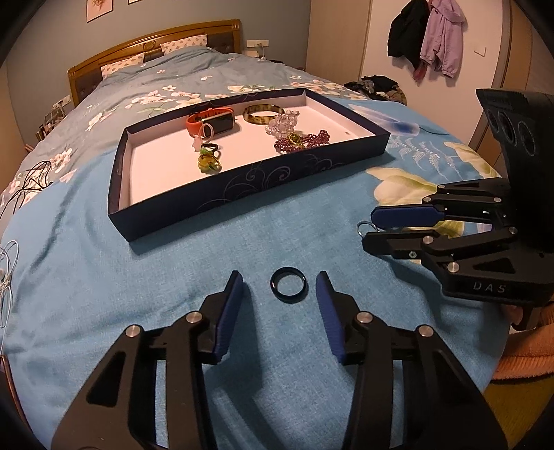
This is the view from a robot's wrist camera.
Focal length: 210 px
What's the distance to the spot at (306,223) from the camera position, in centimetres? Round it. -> It's 16 cm away.
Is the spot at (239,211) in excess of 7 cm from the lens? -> Yep.
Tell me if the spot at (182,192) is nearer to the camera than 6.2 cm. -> Nope.
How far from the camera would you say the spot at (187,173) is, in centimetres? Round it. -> Roughly 19 cm.
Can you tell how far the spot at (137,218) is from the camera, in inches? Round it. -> It's roughly 5 in from the lens.
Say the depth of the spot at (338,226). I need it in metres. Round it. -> I'd estimate 0.16 m.
